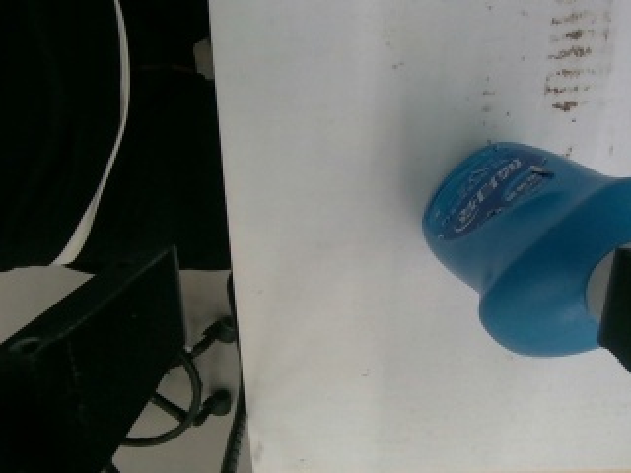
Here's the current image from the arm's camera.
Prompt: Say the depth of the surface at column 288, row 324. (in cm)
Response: 33.4 centimetres

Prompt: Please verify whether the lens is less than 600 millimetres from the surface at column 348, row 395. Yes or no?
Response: yes

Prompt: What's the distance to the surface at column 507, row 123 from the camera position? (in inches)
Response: 11.2 inches

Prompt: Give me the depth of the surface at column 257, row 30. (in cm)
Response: 27.9 centimetres

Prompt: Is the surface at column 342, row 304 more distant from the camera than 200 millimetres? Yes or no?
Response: yes

